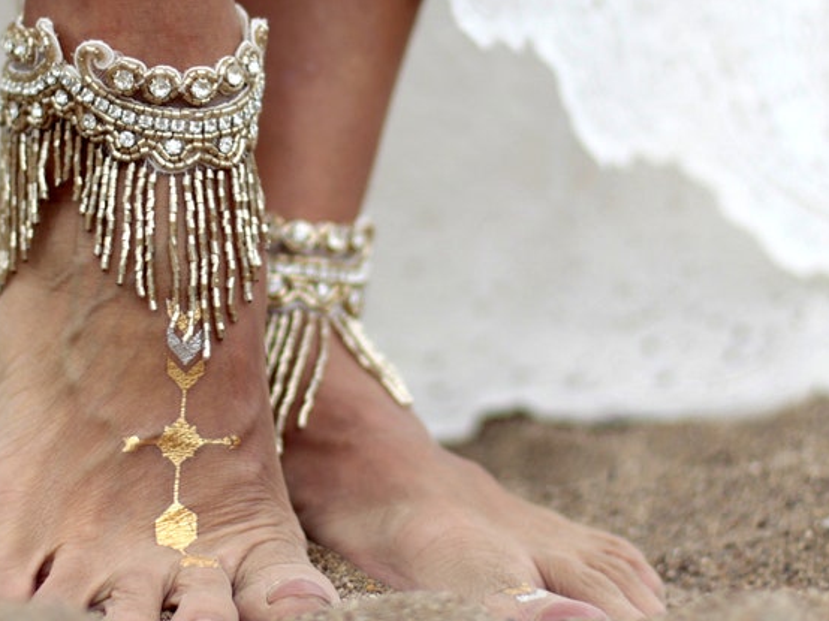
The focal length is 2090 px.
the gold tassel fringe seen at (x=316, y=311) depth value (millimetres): 762
